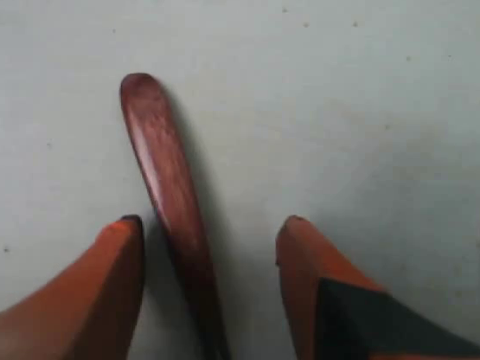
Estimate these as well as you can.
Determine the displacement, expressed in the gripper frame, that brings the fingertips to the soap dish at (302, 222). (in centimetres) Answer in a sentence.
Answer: No soap dish in view, so I can't say.
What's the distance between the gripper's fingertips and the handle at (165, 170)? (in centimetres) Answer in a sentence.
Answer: Distance is 2.6cm.
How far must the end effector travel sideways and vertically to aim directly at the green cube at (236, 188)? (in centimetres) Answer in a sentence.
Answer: I can't answer that: there isn't a green cube in the photo.
